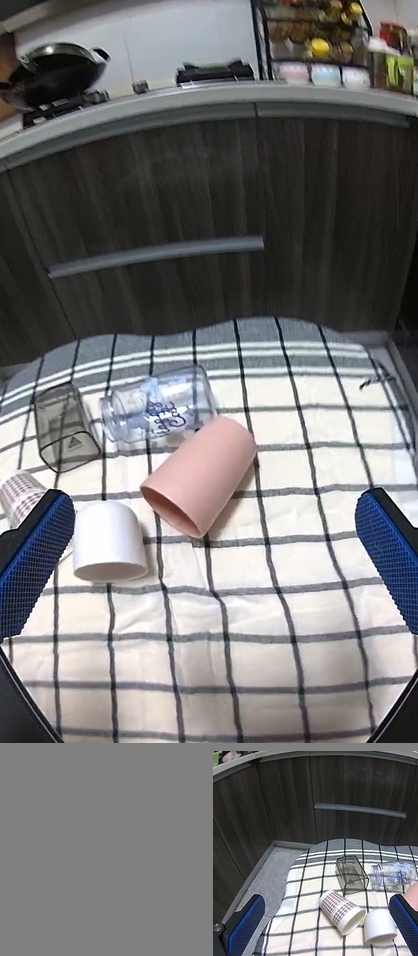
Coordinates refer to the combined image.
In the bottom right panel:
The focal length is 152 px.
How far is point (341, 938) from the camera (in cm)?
29.9
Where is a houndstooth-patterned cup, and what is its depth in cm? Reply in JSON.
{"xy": [341, 911], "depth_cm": 28.9}
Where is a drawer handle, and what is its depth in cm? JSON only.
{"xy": [359, 810], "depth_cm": 88.8}
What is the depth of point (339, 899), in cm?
31.6
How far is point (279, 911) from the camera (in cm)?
35.3
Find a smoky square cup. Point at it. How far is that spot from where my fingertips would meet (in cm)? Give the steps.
Where the fingertips would meet: at (326, 892), depth ≈ 13.1 cm
Smoky square cup: at (351, 874), depth ≈ 39.0 cm
Ahead = object depth - fingertip depth = 39.0 - 13.1 = 25.9 cm
Right of the fingertips ≈ 6.5 cm
Down from the fingertips ≈ 2.2 cm
Distance = √(ahead² + right² + down²) = √(25.9² + 6.5² + 2.2²) = 26.8 cm
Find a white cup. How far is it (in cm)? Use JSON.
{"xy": [379, 926], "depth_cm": 25.8}
